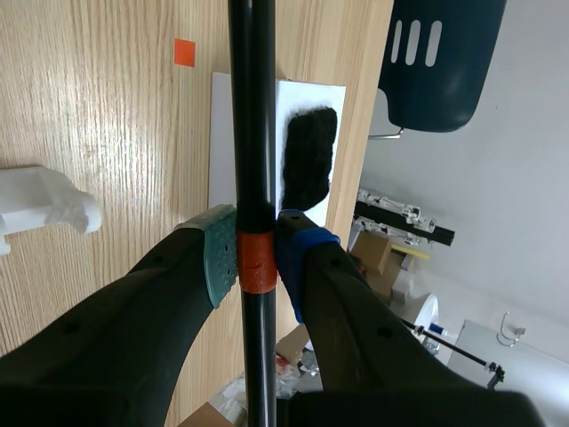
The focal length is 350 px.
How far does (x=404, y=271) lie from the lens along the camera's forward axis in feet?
7.867

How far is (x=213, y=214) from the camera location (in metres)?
0.112

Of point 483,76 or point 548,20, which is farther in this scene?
point 548,20

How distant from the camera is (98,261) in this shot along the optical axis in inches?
10.85

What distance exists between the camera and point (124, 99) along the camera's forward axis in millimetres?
252

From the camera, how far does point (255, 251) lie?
11.7 cm

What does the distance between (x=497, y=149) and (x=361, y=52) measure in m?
1.611

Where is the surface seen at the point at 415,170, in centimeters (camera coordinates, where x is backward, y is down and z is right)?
(-205.8, -24.2, 74.3)

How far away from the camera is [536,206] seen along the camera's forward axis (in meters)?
1.779

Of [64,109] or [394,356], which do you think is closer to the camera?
[394,356]

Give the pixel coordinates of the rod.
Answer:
(253,124)

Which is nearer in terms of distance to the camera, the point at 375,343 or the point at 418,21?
the point at 375,343

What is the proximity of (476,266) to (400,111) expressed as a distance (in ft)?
4.945

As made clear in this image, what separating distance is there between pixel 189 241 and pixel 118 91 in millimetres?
203

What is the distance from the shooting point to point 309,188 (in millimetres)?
331

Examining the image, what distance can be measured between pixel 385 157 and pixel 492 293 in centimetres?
106.0

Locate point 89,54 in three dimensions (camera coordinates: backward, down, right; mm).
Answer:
(-225, -102, -131)

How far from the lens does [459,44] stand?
2.856ft
